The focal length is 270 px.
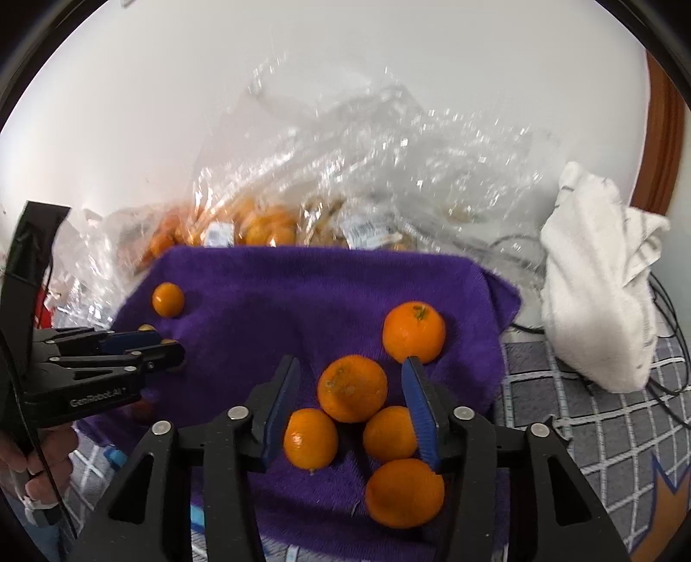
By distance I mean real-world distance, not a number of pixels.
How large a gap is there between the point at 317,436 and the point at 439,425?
0.079m

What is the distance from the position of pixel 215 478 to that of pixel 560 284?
242 millimetres

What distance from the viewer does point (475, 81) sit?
0.212 meters

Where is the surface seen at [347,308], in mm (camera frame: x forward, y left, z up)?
(217, 2, -11)

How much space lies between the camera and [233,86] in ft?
0.806

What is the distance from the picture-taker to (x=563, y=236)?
0.175 meters

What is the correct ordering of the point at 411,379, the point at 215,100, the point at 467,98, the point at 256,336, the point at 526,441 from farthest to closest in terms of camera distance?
the point at 215,100, the point at 467,98, the point at 256,336, the point at 411,379, the point at 526,441

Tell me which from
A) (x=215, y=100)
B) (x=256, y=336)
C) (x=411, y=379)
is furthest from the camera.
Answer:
(x=215, y=100)

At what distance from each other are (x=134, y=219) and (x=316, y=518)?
431mm

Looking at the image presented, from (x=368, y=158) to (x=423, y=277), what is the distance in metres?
0.145

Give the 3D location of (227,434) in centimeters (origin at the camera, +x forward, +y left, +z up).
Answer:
(6.4, 3.6, -4.1)

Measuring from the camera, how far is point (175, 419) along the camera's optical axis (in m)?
0.156

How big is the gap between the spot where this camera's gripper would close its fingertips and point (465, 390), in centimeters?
7.3

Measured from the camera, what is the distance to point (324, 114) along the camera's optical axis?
9.92 inches

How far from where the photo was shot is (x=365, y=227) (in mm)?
243

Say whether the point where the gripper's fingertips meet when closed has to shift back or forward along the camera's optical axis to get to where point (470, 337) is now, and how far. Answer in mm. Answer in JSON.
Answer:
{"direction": "forward", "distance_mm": 34}

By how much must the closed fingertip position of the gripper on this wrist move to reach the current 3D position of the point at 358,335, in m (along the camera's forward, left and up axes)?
(0.070, -0.005, 0.006)

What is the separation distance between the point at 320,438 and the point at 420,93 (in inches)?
13.62

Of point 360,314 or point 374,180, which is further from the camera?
point 374,180

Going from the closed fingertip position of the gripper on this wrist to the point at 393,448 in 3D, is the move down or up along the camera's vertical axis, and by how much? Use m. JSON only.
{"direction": "down", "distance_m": 0.042}

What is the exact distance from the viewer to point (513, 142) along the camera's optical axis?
0.666 feet

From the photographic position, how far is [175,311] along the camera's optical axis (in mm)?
224

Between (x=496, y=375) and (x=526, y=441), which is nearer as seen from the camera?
(x=526, y=441)

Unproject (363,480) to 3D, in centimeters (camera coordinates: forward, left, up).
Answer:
(12.5, -0.7, -10.6)

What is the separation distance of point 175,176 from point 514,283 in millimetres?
506

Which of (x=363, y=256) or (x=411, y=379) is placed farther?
(x=363, y=256)

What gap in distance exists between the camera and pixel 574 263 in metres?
0.155
